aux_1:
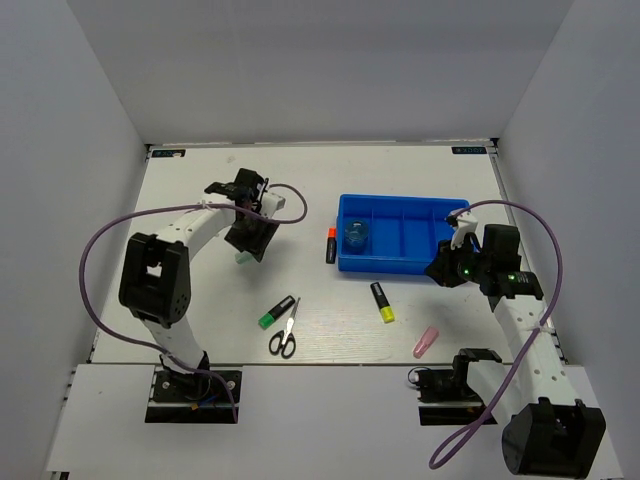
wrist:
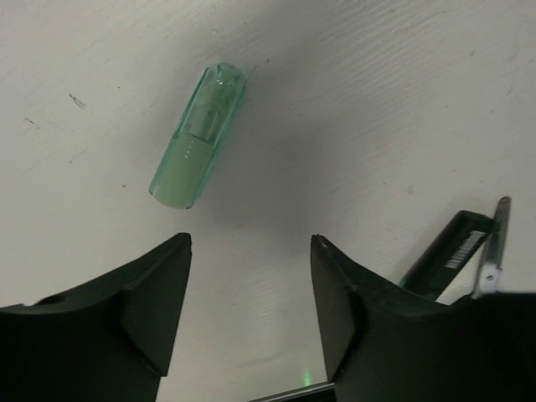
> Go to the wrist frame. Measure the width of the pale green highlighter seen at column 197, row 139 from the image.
0.023 m
